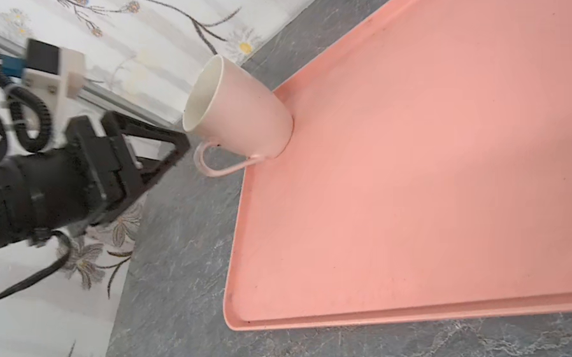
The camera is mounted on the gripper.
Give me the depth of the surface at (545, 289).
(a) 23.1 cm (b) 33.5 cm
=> a
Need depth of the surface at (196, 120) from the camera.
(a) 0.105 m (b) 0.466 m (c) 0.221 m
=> b
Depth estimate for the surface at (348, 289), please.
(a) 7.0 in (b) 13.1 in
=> b
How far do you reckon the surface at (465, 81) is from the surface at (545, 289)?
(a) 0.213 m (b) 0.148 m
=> b
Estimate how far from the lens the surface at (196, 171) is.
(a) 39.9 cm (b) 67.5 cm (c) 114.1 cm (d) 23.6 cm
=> b
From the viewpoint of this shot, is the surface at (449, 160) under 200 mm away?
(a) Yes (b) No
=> b
